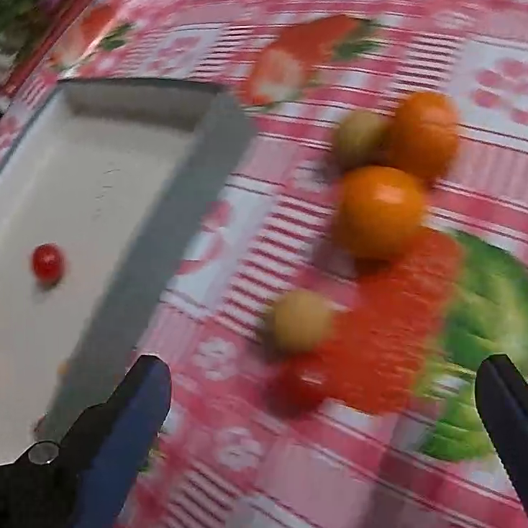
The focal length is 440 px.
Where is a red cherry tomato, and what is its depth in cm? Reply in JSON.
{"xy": [46, 257], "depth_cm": 22.0}
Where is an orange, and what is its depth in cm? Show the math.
Position in the image: (378, 221)
Endpoints: (370, 259), (390, 167)
Span in pixels = √((390 − 370)² + (259 − 167)²) = 94 px
Real span ≈ 3.4 cm
Distance from the camera = focal length × real span ÷ span in pixels = 440 × 3.4 ÷ 94 = 15.9 cm
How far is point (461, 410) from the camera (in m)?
0.139
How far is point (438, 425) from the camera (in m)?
0.140
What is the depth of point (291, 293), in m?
0.159
